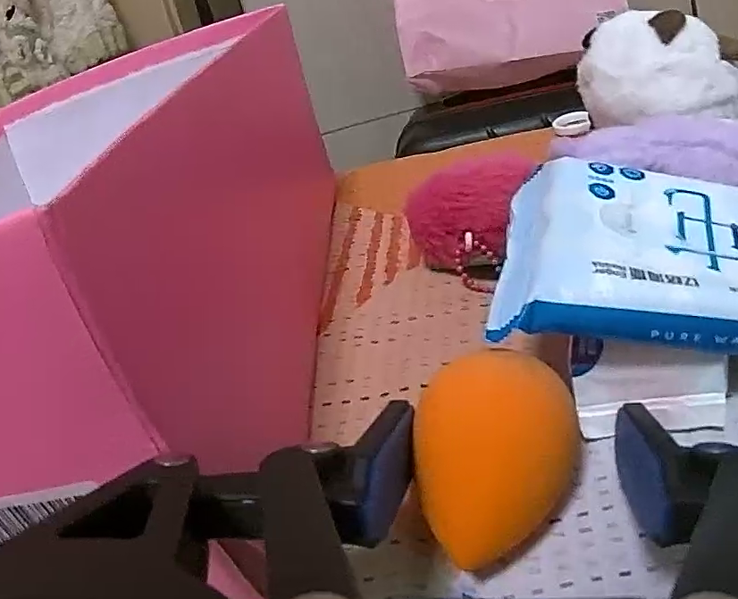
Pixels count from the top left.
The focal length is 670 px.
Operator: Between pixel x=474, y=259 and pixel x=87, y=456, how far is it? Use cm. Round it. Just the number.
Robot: 17
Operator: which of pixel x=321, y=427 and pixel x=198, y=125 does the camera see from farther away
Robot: pixel x=321, y=427
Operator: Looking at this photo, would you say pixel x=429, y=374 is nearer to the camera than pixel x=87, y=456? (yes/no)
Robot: no
